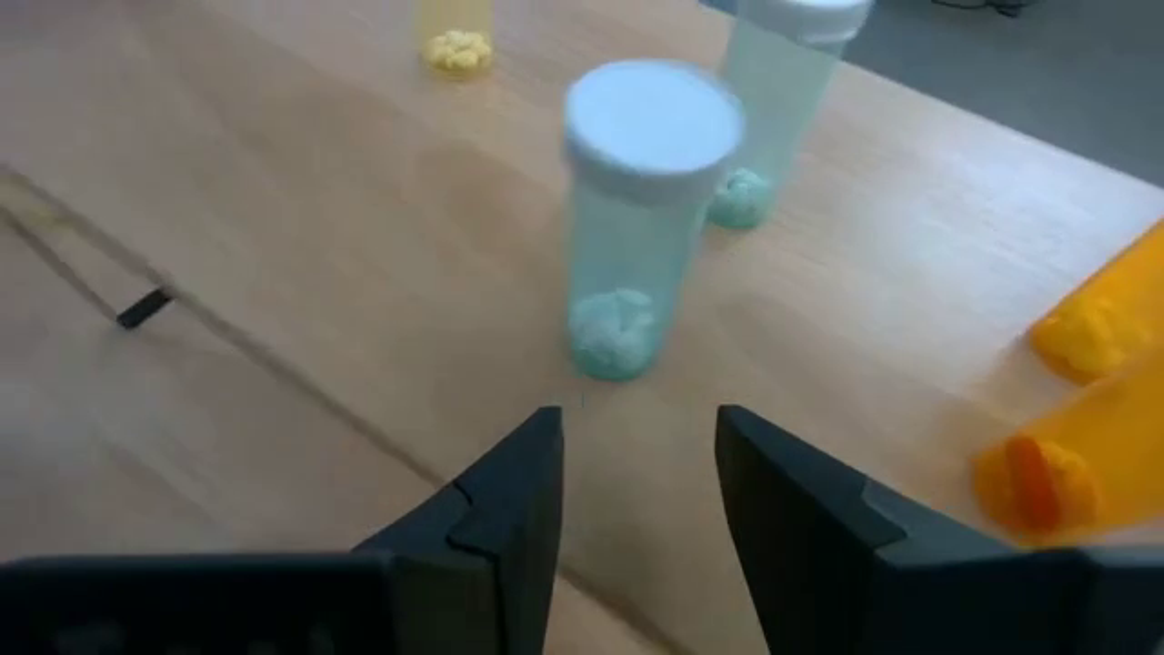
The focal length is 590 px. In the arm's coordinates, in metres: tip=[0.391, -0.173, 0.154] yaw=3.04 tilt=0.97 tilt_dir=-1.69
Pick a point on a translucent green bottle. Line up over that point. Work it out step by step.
Translucent green bottle: at (635, 217)
Going straight down, the gripper lands at: (641, 461)
Gap right in the image: about -0.006 m
Gap up in the image: about 0.018 m
Image right, in the arm's axes = (cos(yaw), sin(yaw)) = (cos(3.04), sin(3.04)) = (-0.995, 0.101)
Image up, in the arm's axes = (-sin(yaw), cos(yaw)) = (-0.101, -0.995)
Move = gap right * image right + gap up * image up = -0.006 * (-0.995, 0.101) + 0.018 * (-0.101, -0.995) = (0.004, -0.019) m
Target = tip + move = (0.391, -0.173) + (0.004, -0.019) = (0.395, -0.192) m
Length of the move = sqrt(0.004^2 + (-0.019)^2) = 0.019 m
Already lined up (within 0.02 m)? 0.019 < 0.02, so yes
